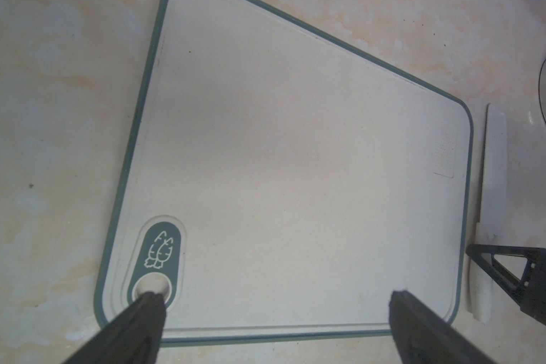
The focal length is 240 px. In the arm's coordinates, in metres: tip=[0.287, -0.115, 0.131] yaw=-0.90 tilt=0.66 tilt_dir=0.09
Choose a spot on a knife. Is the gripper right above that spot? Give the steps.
Knife: at (495, 158)
Where the gripper would land: (210, 229)
Error right in the picture ≈ 0.428 m
Error up in the picture ≈ 0.063 m
Picture right, in the arm's axes = (cos(yaw), sin(yaw)) = (cos(-0.90), sin(-0.90)) = (0.622, -0.783)
Picture up, in the arm's axes = (-sin(yaw), cos(yaw)) = (0.783, 0.622)
Move = error right × picture right + error up × picture up = 0.428 × (0.622, -0.783) + 0.063 × (0.783, 0.622) = (0.316, -0.296) m
Target = tip + move = (0.287, -0.115) + (0.316, -0.296) = (0.603, -0.411) m
Distance to move = √(0.316² + (-0.296)²) = 0.433 m
Lined up (within 0.02 m)? 0.433 ≥ 0.02, so no
